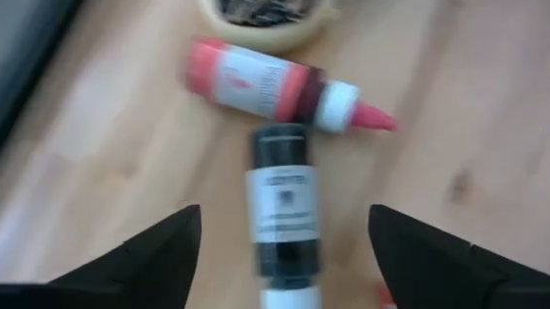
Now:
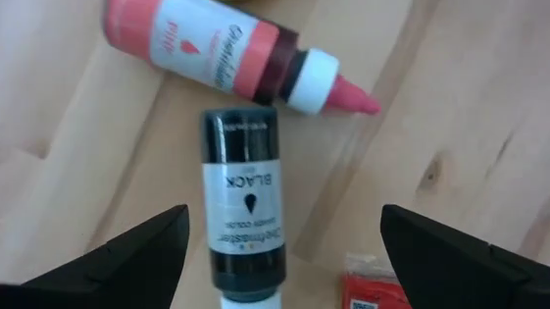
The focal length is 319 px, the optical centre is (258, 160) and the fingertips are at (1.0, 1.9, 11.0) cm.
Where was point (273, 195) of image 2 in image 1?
[307, 193]
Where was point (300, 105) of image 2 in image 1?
[328, 124]
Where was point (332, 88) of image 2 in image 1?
[355, 110]
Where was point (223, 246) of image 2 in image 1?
[262, 237]
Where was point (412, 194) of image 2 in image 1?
[439, 204]
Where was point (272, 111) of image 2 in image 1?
[303, 126]
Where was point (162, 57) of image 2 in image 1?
[222, 95]
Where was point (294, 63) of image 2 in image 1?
[321, 92]
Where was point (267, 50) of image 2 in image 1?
[299, 83]
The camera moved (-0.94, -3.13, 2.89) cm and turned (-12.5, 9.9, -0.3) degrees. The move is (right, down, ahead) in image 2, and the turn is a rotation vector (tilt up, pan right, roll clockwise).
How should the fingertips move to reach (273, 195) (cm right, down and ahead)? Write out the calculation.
Match in image 1: (307, 193)
Lens distortion: small
Without the rotation = (307, 193) rotated by (12.5, -9.9, 0.3) degrees = (251, 123)
Shift in y = 123 - 195 = -72 px
Pixels from centre = 123 - 160 = -37 px
Depth = (focal length · move down - pixels from centre · move ahead) / shift = (319 · (-3.13) - (-37) · 2.89) / (-72) = (-998.47 - (-106.93)) / (-72) = -891.54 / (-72) = 12.4 cm
Right of the camera = (x - centre x) · depth / focal length = (273 - 258) · 12.4 / 319 = 0.6 cm
Down from the camera = (y - centre y) · depth / focal length = (195 - 160) · 12.4 / 319 = 1.4 cm
Offset = (right, down, depth) - fingertips = (0.6, 1.4, 12.4) - (1.0, 1.9, 11.0) = (-0.4, -0.5, 1.4) cm
Between the fingers? no
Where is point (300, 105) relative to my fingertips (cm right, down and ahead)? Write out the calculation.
Match in image 1: (328, 124)
Lens distortion: small
Without the rotation = (328, 124) rotated by (12.5, -9.9, 0.3) degrees = (274, 52)
Shift in y = 52 - 105 = -53 px
Pixels from centre = 52 - 160 = -108 px
Depth = (focal length · move down - pixels from centre · move ahead) / shift = (319 · (-3.13) - (-108) · 2.89) / (-53) = (-998.47 - (-312.12)) / (-53) = -686.35 / (-53) = 13.0 cm
Right of the camera = (x - centre x) · depth / focal length = (300 - 258) · 13.0 / 319 = 1.7 cm
Down from the camera = (y - centre y) · depth / focal length = (105 - 160) · 13.0 / 319 = -2.2 cm
Offset = (right, down, depth) - fingertips = (1.7, -2.2, 13.0) - (1.0, 1.9, 11.0) = (0.7, -4.1, 2.0) cm
Between the fingers? no
